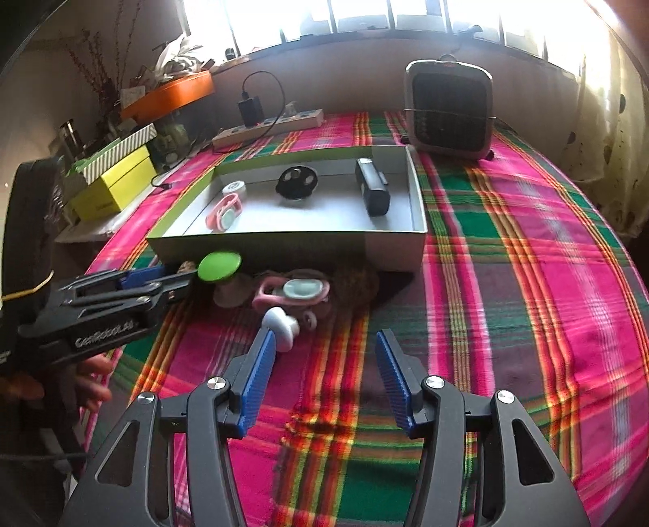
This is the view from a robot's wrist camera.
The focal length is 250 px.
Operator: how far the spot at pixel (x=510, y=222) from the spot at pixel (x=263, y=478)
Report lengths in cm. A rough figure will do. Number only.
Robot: 27
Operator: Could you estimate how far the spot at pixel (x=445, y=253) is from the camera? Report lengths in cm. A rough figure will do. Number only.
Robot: 17
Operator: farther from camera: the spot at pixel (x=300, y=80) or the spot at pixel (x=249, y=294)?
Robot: spot at pixel (x=300, y=80)
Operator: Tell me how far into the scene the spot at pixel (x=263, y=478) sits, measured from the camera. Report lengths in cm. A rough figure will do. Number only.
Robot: 9
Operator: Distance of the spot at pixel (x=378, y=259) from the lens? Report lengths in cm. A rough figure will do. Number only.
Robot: 16
